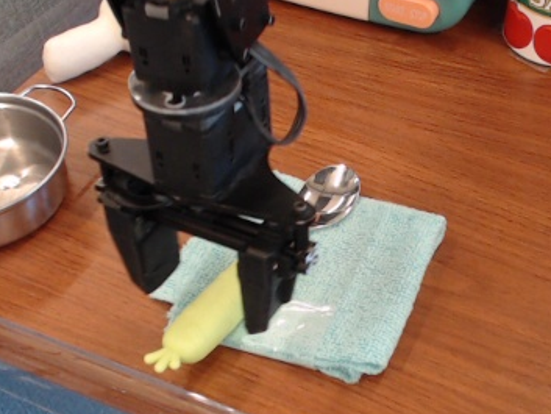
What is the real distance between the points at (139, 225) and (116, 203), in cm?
1.4
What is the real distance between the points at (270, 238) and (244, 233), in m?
0.014
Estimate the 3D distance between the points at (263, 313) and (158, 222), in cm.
6.6
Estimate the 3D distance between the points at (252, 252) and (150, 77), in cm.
7.6
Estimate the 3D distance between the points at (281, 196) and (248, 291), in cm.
4.3
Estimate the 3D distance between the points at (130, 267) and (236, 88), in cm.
11.0
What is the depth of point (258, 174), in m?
0.374
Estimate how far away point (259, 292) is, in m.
0.375
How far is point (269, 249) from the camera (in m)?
0.363
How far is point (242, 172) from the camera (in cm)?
37.4
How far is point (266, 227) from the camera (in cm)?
36.7
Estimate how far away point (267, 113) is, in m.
0.379
